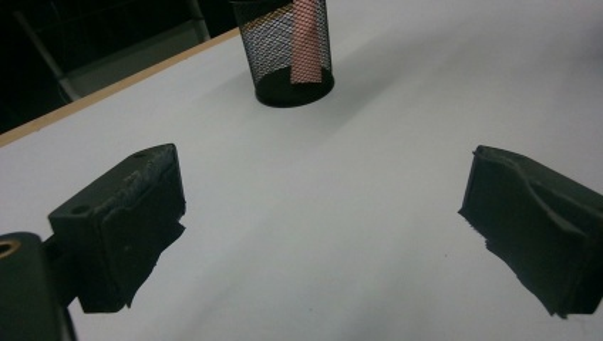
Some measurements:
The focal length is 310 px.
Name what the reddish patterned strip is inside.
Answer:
A black mesh cup
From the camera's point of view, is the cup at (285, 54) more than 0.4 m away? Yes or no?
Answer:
No.
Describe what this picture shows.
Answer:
A gripper's two dark, worn fingers are open over a white tabletop, with a black mesh holder containing a reddish patterned strip near the table's far edge.
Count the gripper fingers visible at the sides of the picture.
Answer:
Two
